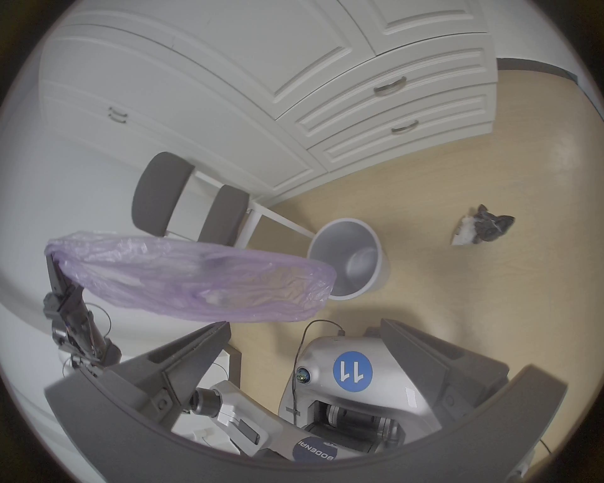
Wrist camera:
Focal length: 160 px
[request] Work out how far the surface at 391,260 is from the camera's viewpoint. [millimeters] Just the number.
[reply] 556
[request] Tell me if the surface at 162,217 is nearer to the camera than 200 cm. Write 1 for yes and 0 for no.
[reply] 1
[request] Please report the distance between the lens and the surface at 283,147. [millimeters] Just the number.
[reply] 639
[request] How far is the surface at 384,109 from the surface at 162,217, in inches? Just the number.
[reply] 39.5
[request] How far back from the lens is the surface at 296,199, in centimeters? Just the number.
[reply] 100.5
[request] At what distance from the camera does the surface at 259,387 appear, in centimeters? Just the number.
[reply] 77.7
